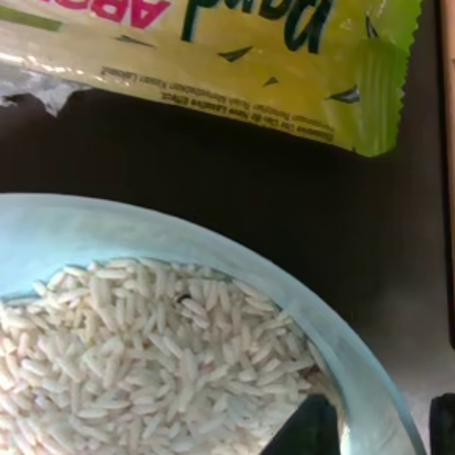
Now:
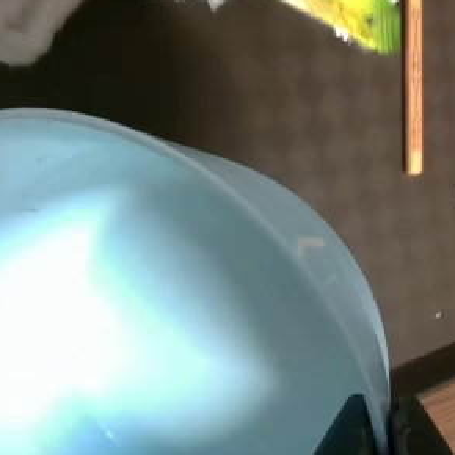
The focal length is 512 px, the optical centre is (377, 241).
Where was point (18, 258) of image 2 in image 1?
out of view
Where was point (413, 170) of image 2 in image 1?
out of view
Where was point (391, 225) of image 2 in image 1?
hidden
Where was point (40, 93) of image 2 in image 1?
out of view
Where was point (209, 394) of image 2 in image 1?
out of view
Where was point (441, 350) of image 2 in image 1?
out of view
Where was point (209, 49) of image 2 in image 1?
[64, 180]
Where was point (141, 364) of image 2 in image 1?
out of view
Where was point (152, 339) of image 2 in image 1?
out of view
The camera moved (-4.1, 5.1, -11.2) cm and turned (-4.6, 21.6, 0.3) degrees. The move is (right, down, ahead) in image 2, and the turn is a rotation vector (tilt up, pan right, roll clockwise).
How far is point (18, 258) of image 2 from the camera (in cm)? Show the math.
In image 1: out of view, so can't triangulate
Depth by eye ~ 11.9 cm
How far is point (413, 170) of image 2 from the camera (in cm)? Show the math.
In image 1: out of view, so can't triangulate
Depth by eye ~ 23.8 cm
